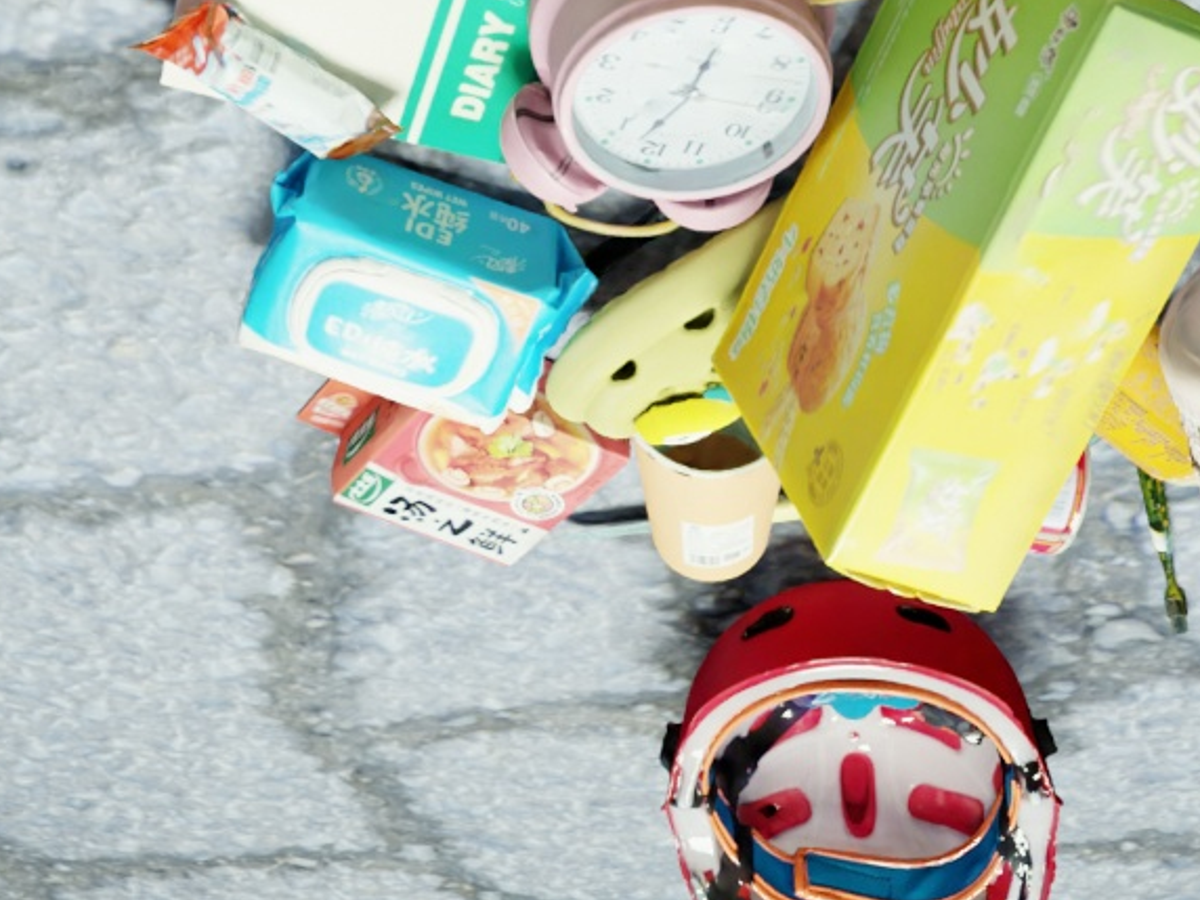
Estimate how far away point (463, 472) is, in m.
0.904
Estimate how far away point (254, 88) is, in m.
0.735
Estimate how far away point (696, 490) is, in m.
0.878
